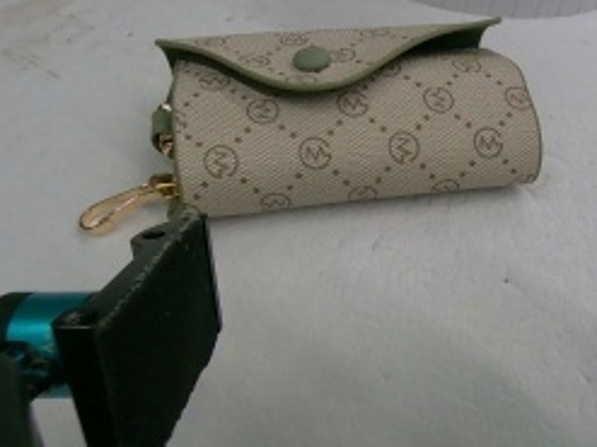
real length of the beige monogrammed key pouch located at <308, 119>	10.5 cm.
